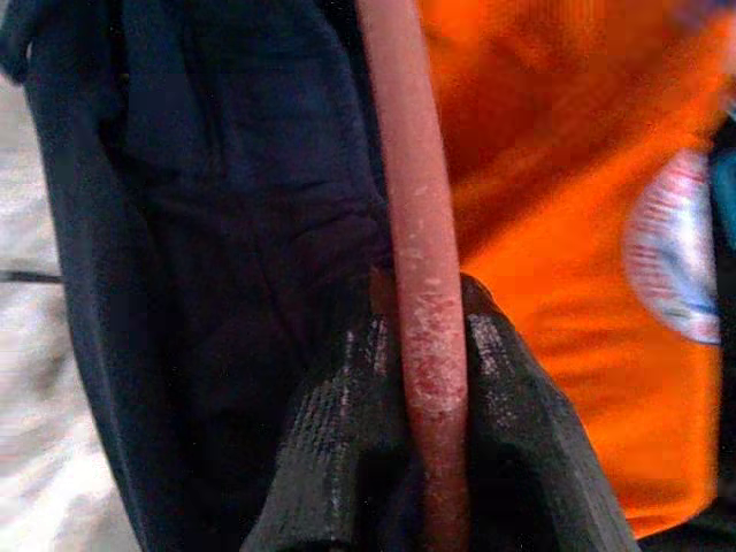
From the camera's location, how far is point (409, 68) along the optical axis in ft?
0.20

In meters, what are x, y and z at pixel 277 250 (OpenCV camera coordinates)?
(-0.019, -0.004, 0.099)

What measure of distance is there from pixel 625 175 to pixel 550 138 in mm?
17

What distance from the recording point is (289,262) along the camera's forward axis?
9.8 centimetres

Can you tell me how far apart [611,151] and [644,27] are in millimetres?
25

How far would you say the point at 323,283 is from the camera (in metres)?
0.10

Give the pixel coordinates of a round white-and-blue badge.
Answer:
(672, 259)

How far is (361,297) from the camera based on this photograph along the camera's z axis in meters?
0.07

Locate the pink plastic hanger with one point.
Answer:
[412,230]

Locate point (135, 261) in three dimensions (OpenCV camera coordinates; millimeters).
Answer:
(-45, -2, 90)

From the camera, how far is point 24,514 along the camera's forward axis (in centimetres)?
53.4

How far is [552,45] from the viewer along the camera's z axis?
0.330 ft

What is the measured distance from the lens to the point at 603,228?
99 mm

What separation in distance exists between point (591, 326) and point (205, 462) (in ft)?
0.27

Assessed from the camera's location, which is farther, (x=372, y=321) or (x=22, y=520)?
(x=22, y=520)

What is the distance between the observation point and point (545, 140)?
0.10m

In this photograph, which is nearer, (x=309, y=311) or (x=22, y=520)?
(x=309, y=311)

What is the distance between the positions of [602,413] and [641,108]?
0.06 metres

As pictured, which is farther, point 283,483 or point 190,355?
point 190,355
